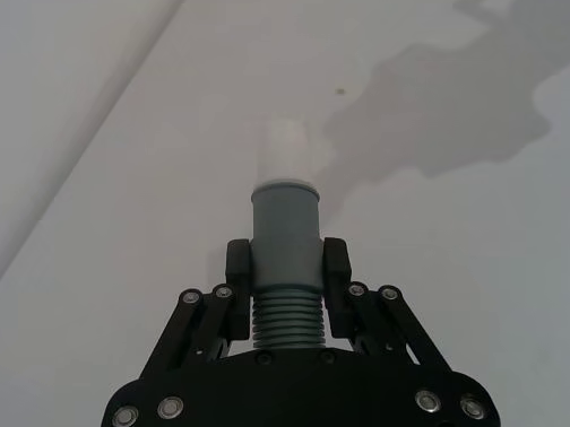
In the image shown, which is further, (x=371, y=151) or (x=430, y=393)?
(x=371, y=151)

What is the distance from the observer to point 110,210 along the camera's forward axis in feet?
0.84

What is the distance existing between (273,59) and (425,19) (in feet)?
0.36

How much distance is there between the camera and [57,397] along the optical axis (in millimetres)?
205

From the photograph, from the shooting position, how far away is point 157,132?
0.28 meters

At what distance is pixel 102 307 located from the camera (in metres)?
0.23

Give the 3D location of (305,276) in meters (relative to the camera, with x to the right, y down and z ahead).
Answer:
(0.007, 0.021, 0.149)

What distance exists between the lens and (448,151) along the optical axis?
258 mm

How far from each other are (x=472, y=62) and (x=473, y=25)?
0.04 m

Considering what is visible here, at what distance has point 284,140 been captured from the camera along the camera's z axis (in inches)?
6.61

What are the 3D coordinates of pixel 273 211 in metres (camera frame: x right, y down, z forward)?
(-0.004, -0.001, 0.157)

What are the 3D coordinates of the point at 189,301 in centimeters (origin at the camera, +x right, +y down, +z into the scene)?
(-3.1, 2.8, 14.3)

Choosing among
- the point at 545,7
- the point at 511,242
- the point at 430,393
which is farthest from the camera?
the point at 545,7

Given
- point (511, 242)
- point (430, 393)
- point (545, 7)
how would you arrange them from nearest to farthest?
point (430, 393), point (511, 242), point (545, 7)

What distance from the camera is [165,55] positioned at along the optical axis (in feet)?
1.05

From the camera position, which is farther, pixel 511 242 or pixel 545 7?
pixel 545 7

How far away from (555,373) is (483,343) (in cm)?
2.9

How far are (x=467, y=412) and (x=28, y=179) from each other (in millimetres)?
287

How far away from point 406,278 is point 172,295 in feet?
0.38

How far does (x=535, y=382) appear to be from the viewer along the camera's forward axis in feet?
0.62

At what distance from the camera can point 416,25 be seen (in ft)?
1.01

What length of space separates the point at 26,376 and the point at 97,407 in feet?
0.14

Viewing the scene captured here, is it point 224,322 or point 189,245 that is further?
point 189,245
